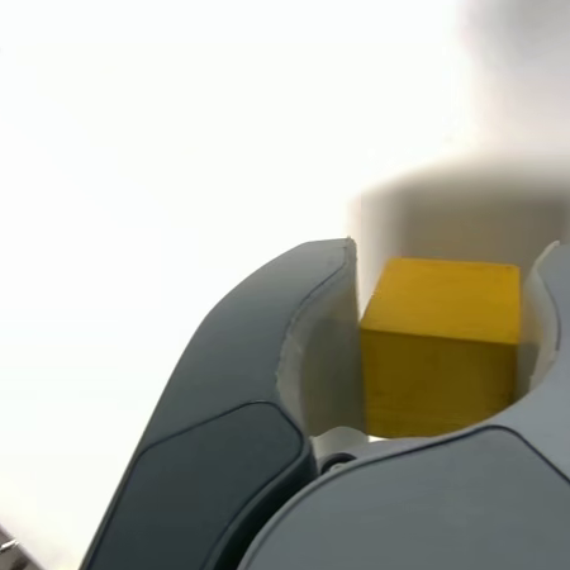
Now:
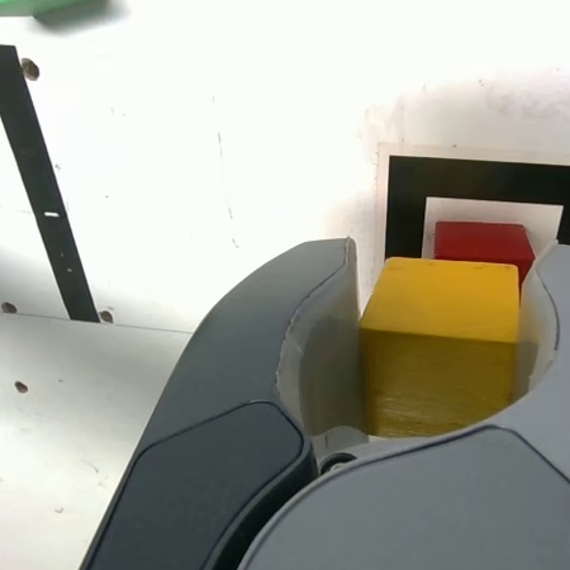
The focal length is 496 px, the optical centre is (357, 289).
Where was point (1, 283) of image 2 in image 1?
out of view
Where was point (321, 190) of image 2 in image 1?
out of view
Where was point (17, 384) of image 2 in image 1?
out of view
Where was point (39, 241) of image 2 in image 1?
out of view
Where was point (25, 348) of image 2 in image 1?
out of view
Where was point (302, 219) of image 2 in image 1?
out of view
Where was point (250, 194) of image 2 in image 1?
out of view
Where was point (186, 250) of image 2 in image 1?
out of view
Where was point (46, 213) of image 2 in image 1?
out of view
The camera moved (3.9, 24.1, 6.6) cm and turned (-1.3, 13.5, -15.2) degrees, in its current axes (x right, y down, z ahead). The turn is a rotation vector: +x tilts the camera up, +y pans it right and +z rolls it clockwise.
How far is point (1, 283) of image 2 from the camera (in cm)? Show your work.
Match in image 1: out of view, so can't triangulate
Depth by eye ≈ 29.1 cm
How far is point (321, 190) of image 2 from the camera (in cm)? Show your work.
Match in image 1: out of view, so can't triangulate
Depth by eye ≈ 23.4 cm
